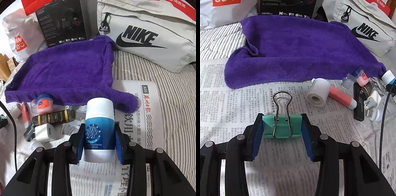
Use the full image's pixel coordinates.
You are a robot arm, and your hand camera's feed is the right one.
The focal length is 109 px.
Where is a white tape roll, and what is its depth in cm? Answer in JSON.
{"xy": [317, 91], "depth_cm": 13.8}
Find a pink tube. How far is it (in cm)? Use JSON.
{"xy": [341, 97], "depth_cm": 15.5}
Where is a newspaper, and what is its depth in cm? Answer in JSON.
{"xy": [226, 100], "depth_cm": 14.1}
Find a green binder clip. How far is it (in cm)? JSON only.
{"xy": [281, 127], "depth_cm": 10.7}
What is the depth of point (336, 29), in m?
0.301
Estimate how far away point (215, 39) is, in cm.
23.5
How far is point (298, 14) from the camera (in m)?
0.350
